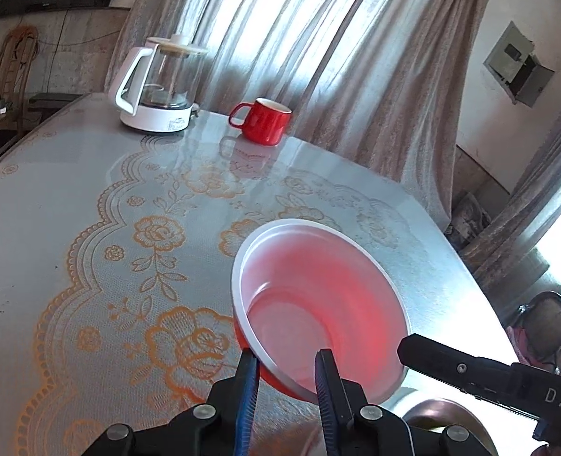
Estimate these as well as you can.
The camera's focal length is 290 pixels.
**Question:** Give a pixel on a red plastic bowl, and its distance along the optical axis in centimetres. Not visible? Then just say 'can't see it'.
**Answer:** (x=312, y=300), 20 cm

**Question:** distance camera the red mug
I need it in centimetres. No need to be exact. Not visible? Then just say 'can't see it'.
**Answer:** ~55 cm

**Question:** Where in the image can you see the table? Not visible? Then just say 'can't see it'.
**Answer:** (x=53, y=244)

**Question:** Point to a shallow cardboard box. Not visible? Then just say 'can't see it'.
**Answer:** can't see it

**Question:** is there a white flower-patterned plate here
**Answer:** no

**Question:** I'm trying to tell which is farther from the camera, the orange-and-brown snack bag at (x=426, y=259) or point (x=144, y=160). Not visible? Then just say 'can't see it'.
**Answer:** can't see it

**Question:** Less than 89 cm from the camera: is that where point (x=310, y=207) is?
**Answer:** yes

